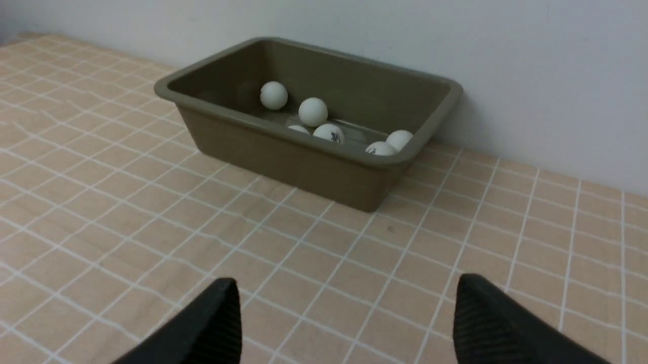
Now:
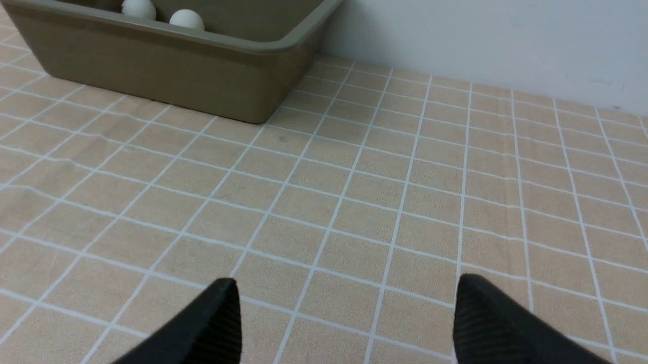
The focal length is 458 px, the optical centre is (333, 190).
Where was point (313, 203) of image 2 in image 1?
[415, 301]
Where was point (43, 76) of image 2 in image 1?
[196, 152]
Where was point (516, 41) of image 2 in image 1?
[630, 145]
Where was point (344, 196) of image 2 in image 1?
[445, 296]
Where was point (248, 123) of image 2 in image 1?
[360, 210]
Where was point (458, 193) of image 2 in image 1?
[558, 305]
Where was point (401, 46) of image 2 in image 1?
[509, 139]
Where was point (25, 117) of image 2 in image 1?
[182, 192]
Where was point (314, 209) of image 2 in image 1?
[416, 307]
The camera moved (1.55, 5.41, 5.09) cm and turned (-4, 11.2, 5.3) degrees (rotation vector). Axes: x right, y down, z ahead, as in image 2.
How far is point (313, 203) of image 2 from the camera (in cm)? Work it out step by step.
In image 1: (415, 301)
Lens distortion: small
Corrected for the turn = (415, 301) rotated by (4, -11.2, -5.3) degrees = (332, 262)
Disparity in y = 262 − 203 = 59 px
Pixels from centre = 262 − 190 = 72 px
Depth = (focal length × move down − pixels from centre × move ahead) / disparity = (458 × 5.41 − 72 × 5.09) / 59 = (2477.78 − 366.48) / 59 = 2111.3 / 59 = 35.8 cm
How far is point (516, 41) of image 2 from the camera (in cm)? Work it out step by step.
In image 1: (630, 145)
Lens distortion: small
Corrected for the turn = (630, 145) rotated by (4, -11.2, -5.3) degrees = (512, 97)
Disparity in y = 97 − 41 = 56 px
Pixels from centre = 97 − 190 = -93 px
Depth = (focal length × move down − pixels from centre × move ahead) / disparity = (458 × 5.41 − (-93) × 5.09) / 56 = (2477.78 − (-473.37)) / 56 = 2951.15 / 56 = 52.7 cm
